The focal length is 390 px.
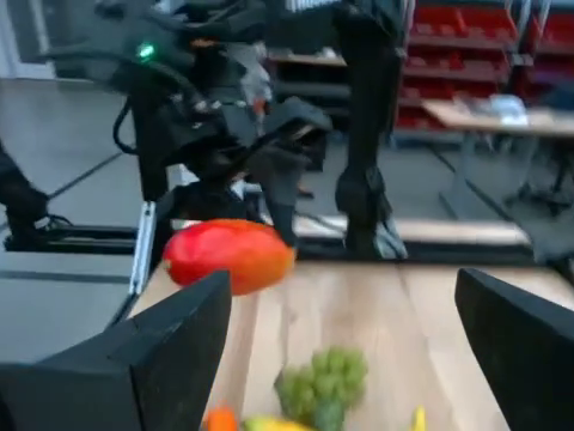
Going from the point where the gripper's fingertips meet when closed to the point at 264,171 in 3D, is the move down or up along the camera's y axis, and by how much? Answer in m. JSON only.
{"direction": "up", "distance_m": 0.054}

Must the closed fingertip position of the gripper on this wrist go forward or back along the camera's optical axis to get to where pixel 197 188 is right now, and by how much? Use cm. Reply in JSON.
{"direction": "forward", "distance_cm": 24.2}

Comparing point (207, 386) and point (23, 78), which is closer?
point (207, 386)

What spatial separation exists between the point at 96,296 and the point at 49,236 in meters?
1.372

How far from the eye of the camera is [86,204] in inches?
111.50

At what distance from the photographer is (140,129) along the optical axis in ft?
1.965

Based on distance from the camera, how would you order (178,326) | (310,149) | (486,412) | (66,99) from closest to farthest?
1. (178,326)
2. (310,149)
3. (486,412)
4. (66,99)

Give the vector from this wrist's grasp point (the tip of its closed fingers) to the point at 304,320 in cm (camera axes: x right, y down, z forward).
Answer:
(1.0, 13.3, 45.1)

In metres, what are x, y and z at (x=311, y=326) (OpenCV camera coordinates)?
(0.036, 0.158, 0.549)

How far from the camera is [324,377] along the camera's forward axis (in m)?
0.401

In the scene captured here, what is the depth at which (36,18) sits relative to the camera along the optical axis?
520.5 centimetres

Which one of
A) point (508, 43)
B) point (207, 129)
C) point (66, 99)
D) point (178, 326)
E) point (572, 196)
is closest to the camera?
point (178, 326)

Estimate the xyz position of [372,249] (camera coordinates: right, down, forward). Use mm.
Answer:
(155, 62, 691)

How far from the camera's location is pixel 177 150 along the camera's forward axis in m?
0.308

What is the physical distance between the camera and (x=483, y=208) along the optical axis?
298.1 cm

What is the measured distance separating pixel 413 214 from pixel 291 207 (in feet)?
8.796

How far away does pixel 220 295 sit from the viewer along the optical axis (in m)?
0.096

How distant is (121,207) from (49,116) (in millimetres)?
2909

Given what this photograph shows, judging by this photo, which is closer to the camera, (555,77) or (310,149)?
(310,149)

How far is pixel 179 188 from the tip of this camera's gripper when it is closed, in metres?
0.280

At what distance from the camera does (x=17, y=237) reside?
69.8cm

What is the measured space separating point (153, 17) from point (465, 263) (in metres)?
0.630

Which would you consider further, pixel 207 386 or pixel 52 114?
pixel 52 114

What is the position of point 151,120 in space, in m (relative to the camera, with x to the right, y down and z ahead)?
(-0.202, -0.142, 0.586)

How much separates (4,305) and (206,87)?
6.711 feet

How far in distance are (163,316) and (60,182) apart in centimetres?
348.9

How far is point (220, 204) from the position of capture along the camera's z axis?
351mm
